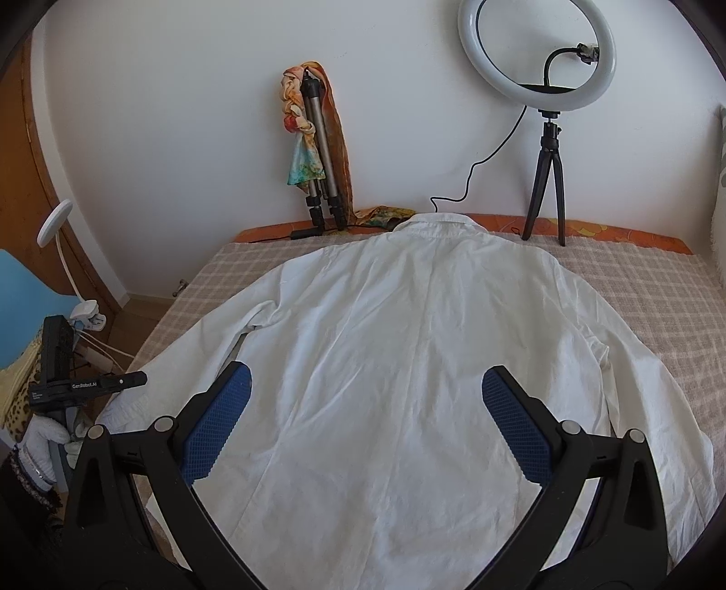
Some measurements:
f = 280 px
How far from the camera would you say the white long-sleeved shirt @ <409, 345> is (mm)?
The depth is 301 millimeters.
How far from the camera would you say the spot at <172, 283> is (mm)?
The depth is 987 millimeters.
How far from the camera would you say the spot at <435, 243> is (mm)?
The depth is 432 millimeters.
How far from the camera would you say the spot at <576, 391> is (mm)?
The depth is 197 millimeters.
